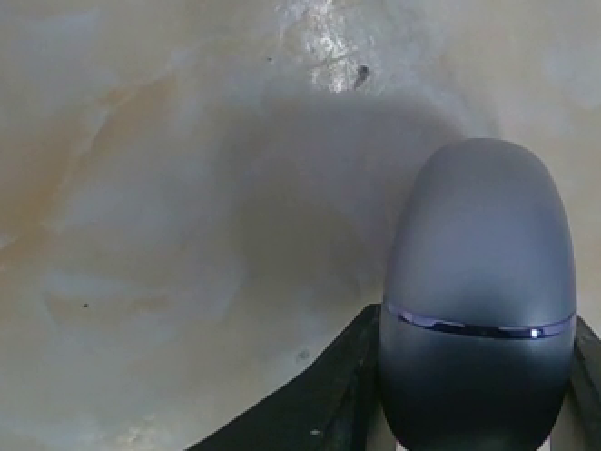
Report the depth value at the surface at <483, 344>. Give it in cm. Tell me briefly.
From the lens, the surface at <483, 344> is about 9.6 centimeters away.
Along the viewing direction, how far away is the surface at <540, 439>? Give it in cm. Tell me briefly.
The depth of the surface at <540, 439> is 10.4 centimeters.
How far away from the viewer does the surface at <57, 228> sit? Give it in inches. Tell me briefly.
The surface at <57, 228> sits 5.4 inches from the camera.
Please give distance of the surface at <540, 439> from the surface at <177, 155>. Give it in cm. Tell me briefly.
The real-world distance between the surface at <540, 439> and the surface at <177, 155> is approximately 7.5 centimeters.
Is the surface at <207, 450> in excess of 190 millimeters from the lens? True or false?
False.
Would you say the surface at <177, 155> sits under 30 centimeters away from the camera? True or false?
True.
